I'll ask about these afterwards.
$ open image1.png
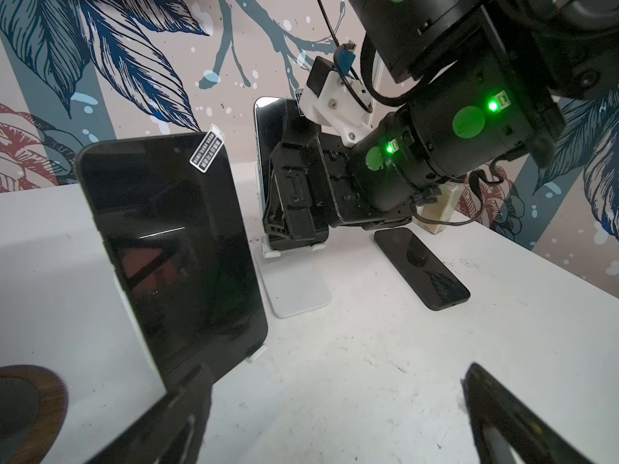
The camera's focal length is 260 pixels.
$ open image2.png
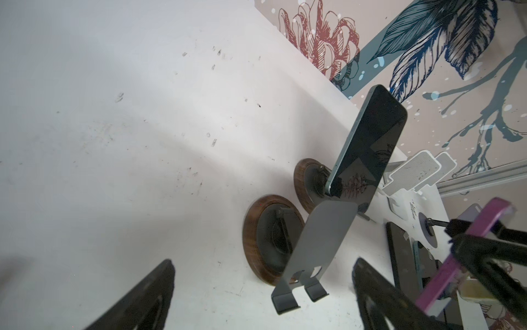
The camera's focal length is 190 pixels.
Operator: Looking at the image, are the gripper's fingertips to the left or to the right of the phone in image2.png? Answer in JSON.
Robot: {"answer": "left"}
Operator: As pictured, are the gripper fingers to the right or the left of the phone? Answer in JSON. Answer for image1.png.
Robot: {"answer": "left"}
